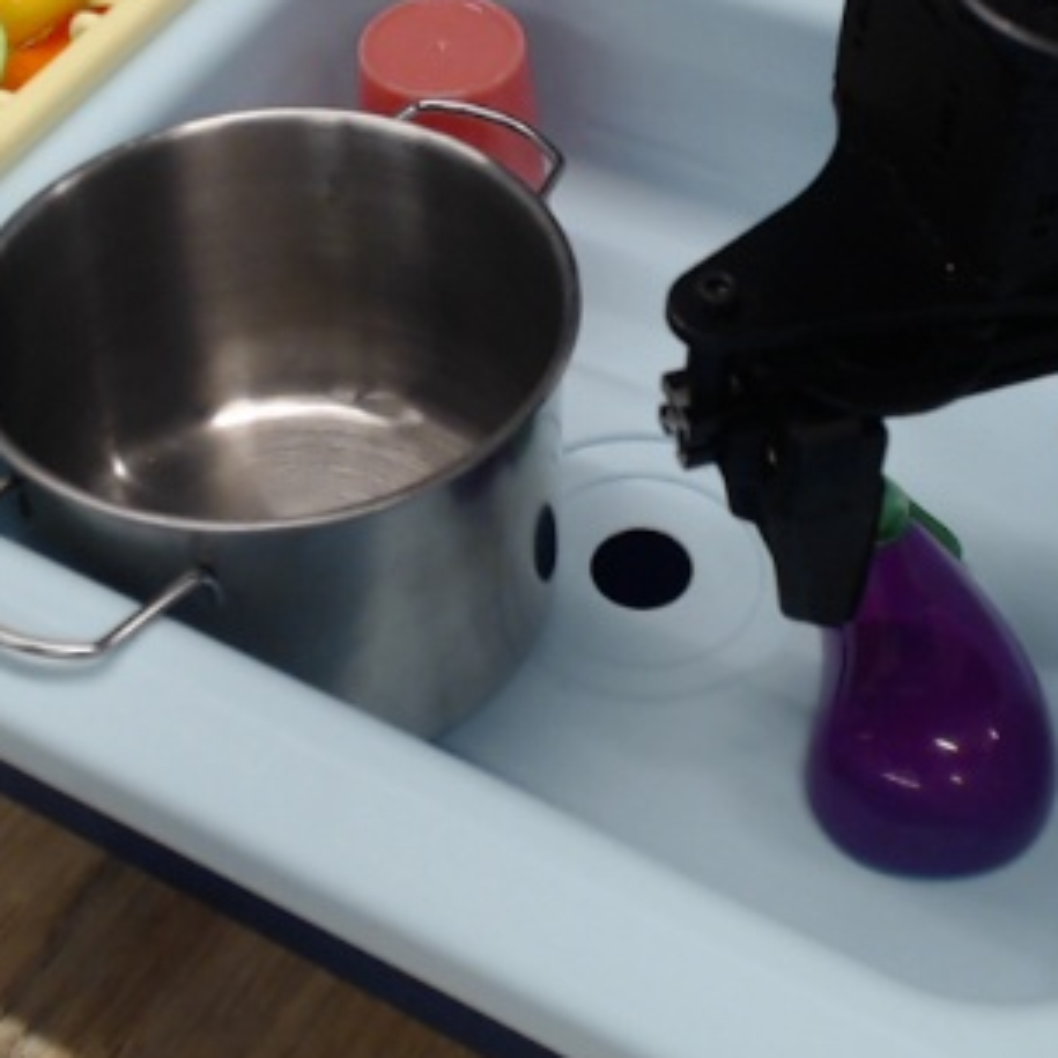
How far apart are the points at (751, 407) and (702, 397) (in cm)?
0.7
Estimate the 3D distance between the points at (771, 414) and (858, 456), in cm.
1.2
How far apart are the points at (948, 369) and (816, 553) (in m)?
0.031
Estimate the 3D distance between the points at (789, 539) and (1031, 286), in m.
0.049
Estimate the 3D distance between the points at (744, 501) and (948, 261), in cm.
6.2
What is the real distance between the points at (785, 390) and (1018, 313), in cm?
3.1
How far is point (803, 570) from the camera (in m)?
0.292
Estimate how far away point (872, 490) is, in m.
0.281
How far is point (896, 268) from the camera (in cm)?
26.9
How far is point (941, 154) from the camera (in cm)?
26.5
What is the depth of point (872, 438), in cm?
27.3
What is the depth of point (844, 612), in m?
0.306
